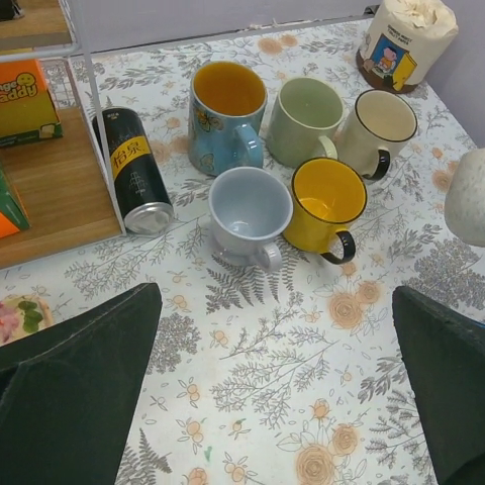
The black can is positioned to the gripper's left.
The gap from the gripper tips to the yellow mug is around 36 centimeters.
Ignoring sideways offset, the black can is ahead of the fingertips along the approach axis by 22 centimeters.
